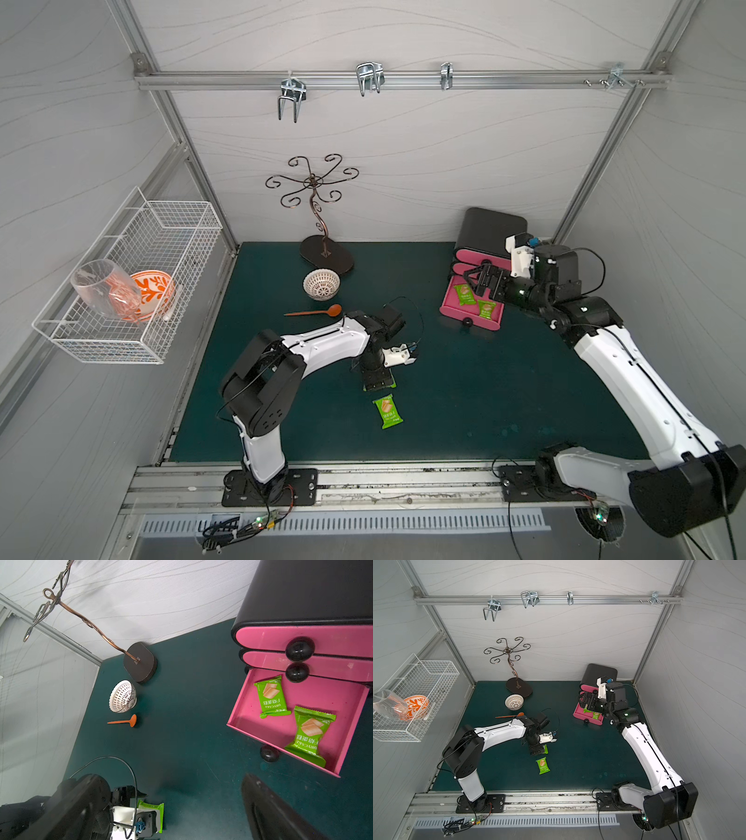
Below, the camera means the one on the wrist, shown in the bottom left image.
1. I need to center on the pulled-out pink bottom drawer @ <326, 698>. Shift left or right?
right
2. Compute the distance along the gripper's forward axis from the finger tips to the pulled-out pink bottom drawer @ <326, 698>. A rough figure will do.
roughly 0.19 m
